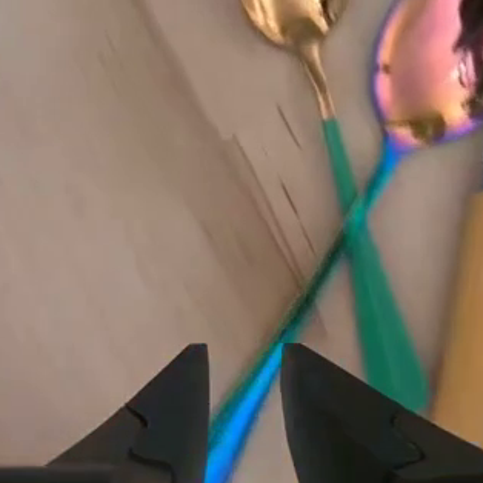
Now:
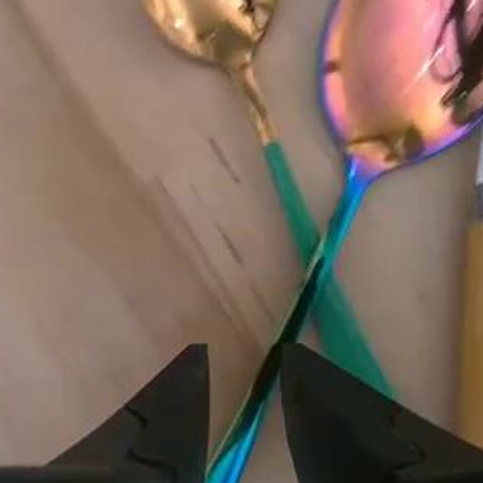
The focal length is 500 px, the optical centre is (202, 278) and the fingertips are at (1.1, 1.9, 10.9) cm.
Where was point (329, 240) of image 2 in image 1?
[365, 198]
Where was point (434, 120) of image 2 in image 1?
[456, 114]
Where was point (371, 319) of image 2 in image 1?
[391, 260]
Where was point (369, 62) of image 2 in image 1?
[414, 59]
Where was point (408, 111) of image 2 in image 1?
[437, 104]
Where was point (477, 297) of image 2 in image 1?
[472, 250]
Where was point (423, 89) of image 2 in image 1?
[450, 89]
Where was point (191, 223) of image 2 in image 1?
[258, 176]
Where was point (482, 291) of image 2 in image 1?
[476, 246]
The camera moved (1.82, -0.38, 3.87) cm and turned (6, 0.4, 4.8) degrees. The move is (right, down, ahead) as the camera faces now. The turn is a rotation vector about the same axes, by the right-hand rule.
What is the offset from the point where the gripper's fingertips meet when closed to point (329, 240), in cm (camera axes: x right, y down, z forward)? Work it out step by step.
Match in image 1: (365, 198)
Lens distortion: small
With the camera's turn undone = (365, 198) rotated by (-6, -0.4, -4.8) degrees = (354, 238)
Shift in x = 354 - 329 = 25 px
Pixels from centre = 354 - 202 = 152 px
Depth = (focal length * move right - pixels from centre * move ahead) / shift = (500 * 1.82 - 152 * 3.87) / 25 = (910 - 588.24) / 25 = 321.76 / 25 = 12.9 cm
Right of the camera = (x - centre x) * depth / focal length = (329 - 202) * 12.9 / 500 = 3.3 cm
Down from the camera = (y - centre y) * depth / focal length = (240 - 278) * 12.9 / 500 = -1.0 cm
From the fingertips = (right, down, depth) - fingertips = (3.3, -1.0, 12.9) - (1.1, 1.9, 10.9) = (2.2, -2.9, 2.0) cm
If I closed now, would that point be between the fingertips? no
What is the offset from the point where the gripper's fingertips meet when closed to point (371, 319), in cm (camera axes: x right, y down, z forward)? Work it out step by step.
Match in image 1: (391, 260)
Lens distortion: small
With the camera's turn undone = (391, 260) rotated by (-6, -0.4, -4.8) degrees = (387, 297)
Shift in y = 297 - 319 = -22 px
Pixels from centre = 297 - 278 = 19 px
Depth = (focal length * move down - pixels from centre * move ahead) / shift = (500 * (-0.38) - 19 * 3.87) / (-22) = (-190 - 73.53) / (-22) = -263.53 / (-22) = 12.0 cm
Right of the camera = (x - centre x) * depth / focal length = (371 - 202) * 12.0 / 500 = 4.1 cm
Down from the camera = (y - centre y) * depth / focal length = (319 - 278) * 12.0 / 500 = 1.0 cm
From the fingertips = (right, down, depth) - fingertips = (4.1, 1.0, 12.0) - (1.1, 1.9, 10.9) = (3.0, -0.9, 1.1) cm
If I closed now, would that point be between the fingertips? maybe
